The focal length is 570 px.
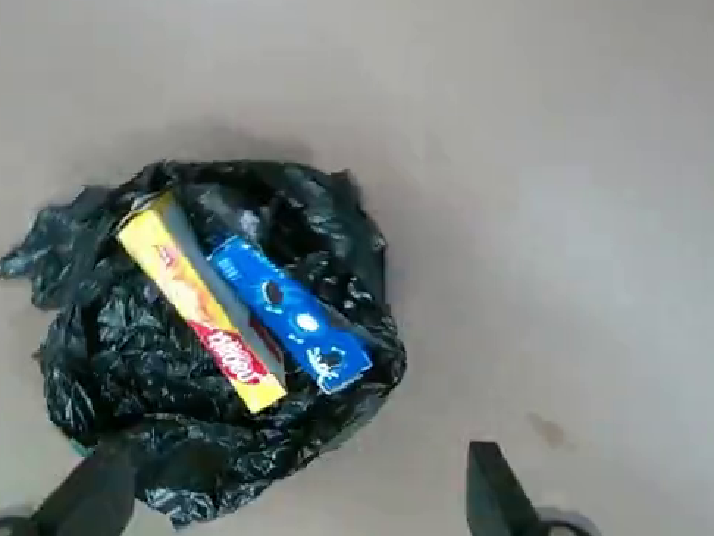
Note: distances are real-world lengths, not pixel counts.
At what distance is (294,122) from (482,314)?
0.274m

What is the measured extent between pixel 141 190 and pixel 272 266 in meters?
0.127

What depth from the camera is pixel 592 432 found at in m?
0.668

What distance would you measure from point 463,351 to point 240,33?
1.258 feet

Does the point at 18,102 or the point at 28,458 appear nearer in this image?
the point at 18,102

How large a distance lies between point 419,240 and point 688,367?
35.0 cm

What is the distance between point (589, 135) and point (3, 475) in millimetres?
705

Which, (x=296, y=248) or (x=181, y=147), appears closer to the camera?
(x=296, y=248)

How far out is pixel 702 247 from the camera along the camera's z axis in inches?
23.62

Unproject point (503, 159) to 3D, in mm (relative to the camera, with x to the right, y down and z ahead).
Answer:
(138, -103, 545)

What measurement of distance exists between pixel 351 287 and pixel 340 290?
0.034 ft

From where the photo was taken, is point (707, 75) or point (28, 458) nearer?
point (707, 75)

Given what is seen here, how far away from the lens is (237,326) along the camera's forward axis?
0.477 m

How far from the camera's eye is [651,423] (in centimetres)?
67.3

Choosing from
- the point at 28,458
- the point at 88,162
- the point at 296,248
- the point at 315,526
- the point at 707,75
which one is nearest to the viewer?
the point at 296,248

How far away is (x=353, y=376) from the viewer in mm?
540

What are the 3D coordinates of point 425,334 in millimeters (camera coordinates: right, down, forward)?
(71, 69, 601)

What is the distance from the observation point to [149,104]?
49.3 centimetres

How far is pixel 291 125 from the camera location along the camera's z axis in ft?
1.681

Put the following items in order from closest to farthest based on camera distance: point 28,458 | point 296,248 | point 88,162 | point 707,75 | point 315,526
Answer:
point 296,248 < point 88,162 < point 707,75 < point 28,458 < point 315,526

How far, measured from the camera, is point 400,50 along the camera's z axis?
0.501 metres

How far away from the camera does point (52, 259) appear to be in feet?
1.714

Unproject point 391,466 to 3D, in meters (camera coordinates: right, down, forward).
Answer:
(0.039, 0.227, 0.654)
